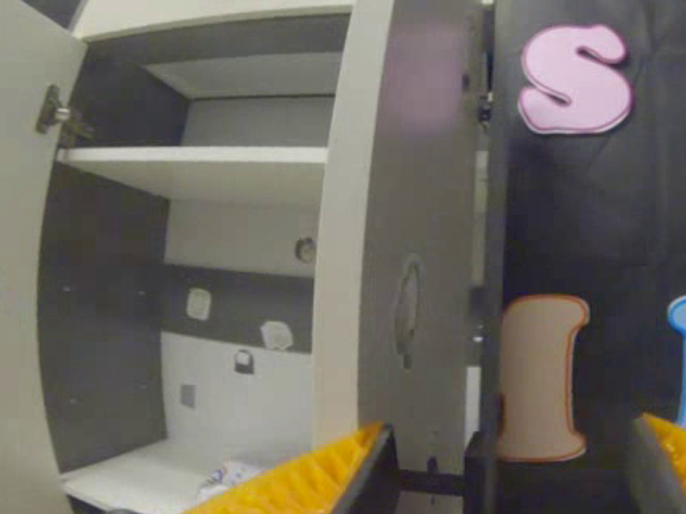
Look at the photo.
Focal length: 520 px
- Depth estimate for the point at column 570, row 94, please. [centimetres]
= 64.4
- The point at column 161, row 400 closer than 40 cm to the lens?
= no
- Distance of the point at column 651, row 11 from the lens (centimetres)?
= 59.9
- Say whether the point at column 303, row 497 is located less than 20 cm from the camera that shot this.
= yes
